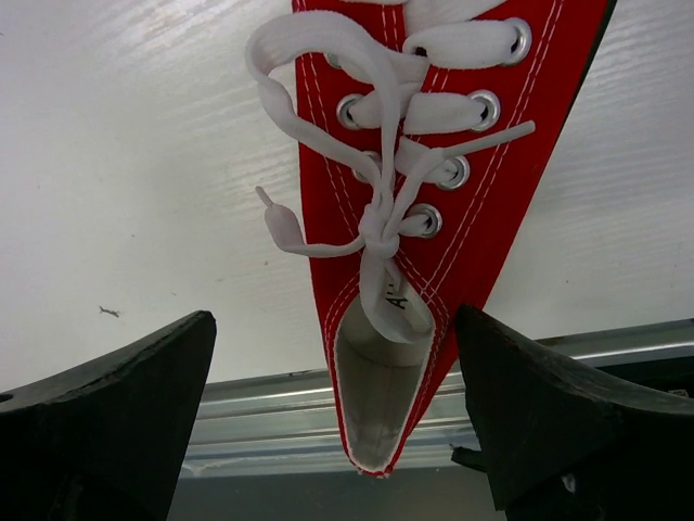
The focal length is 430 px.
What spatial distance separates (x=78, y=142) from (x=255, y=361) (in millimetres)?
147

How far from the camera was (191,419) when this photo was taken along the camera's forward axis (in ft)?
0.416

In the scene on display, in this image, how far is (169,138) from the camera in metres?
0.181

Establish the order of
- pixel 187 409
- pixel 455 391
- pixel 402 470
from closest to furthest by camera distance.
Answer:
1. pixel 187 409
2. pixel 455 391
3. pixel 402 470

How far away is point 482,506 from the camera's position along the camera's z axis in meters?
0.298

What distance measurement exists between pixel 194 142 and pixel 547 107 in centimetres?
13.6

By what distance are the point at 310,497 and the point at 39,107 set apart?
0.323 meters

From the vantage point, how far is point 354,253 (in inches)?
4.99

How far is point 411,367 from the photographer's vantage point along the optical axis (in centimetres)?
15.9

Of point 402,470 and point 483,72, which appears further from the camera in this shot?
point 402,470

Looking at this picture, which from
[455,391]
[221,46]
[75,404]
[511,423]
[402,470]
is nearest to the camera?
[75,404]

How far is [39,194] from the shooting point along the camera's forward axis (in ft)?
0.690

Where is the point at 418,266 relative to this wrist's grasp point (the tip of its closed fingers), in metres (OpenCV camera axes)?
(0.025, -0.018, -0.025)

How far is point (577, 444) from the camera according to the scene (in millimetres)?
69

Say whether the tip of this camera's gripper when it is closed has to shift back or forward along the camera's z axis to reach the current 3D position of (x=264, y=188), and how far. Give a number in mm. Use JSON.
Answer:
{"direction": "forward", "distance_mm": 38}

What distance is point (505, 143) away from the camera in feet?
0.351

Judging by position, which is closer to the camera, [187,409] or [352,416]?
[187,409]

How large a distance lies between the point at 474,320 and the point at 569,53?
0.074 m

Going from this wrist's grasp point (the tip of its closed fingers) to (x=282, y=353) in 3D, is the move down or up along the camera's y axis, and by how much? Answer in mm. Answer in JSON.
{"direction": "down", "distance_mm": 33}

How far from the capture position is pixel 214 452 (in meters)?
0.329

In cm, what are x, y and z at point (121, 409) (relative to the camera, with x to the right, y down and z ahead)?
(-4.7, 3.0, 8.8)

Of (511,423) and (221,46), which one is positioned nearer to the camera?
(511,423)

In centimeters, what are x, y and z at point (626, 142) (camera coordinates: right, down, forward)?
(9.8, -4.3, 15.0)

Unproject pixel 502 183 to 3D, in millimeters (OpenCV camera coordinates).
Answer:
(41, -21, 113)

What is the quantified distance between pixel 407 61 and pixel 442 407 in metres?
0.205

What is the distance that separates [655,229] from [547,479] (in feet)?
0.432

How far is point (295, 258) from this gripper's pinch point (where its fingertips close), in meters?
0.065
